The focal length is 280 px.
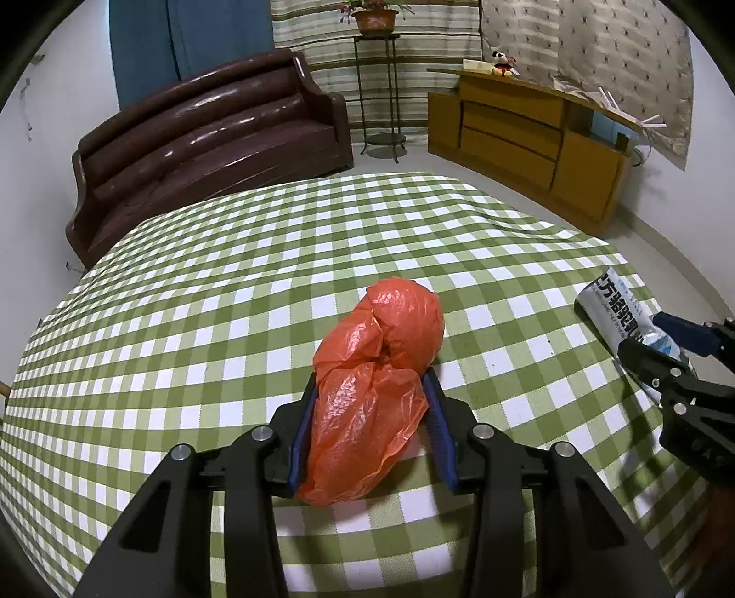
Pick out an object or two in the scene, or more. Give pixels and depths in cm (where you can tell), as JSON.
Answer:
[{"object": "crumpled orange plastic bag", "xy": [377, 382], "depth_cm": 9.2}, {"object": "brown sofa", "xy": [207, 134], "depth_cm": 131.7}, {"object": "wooden cabinet", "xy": [528, 138], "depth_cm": 108.2}, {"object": "packet", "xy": [616, 313]}, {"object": "green checked tablecloth", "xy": [230, 285], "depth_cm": 19.3}, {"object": "metal plant stand", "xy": [379, 92], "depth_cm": 152.0}]

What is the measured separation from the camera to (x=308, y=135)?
137.0 centimetres

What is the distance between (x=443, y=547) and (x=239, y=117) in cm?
211.0

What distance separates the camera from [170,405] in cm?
13.1

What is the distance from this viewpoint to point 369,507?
9.8 cm

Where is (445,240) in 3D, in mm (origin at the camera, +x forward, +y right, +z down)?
(214, 59, -56)

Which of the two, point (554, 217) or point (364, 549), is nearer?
point (364, 549)

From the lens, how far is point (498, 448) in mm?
65

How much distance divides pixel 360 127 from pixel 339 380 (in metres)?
2.10

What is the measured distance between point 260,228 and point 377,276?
0.16m

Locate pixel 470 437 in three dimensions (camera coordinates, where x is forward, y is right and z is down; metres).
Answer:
(0.071, 0.028, 0.036)

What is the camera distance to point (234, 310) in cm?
17.5

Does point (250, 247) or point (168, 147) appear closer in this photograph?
point (250, 247)

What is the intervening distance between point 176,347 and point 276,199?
0.22 m

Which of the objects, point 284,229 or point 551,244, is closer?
point 551,244

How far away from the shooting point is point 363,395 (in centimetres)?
8.9

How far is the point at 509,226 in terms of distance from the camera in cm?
23.5

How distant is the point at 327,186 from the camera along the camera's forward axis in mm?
315
